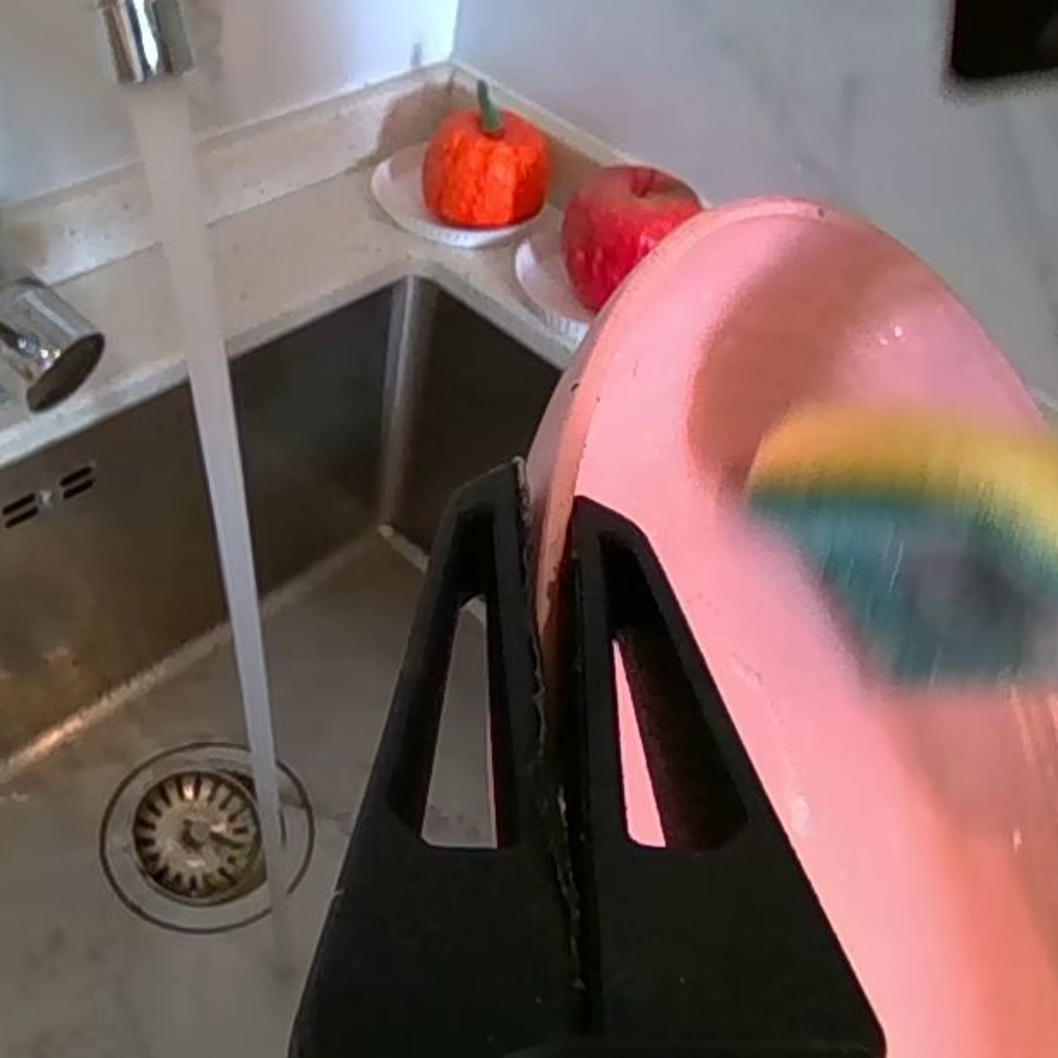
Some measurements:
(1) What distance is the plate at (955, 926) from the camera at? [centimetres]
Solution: 21.8 cm or so.
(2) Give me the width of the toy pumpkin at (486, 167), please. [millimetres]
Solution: Around 76 mm across.
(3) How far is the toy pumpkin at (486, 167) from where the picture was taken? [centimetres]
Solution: The toy pumpkin at (486, 167) sits about 64.5 cm away.
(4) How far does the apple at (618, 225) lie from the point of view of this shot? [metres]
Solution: 0.586 m or so.
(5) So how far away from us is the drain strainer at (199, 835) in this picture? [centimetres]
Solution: Depth: 66.8 cm.
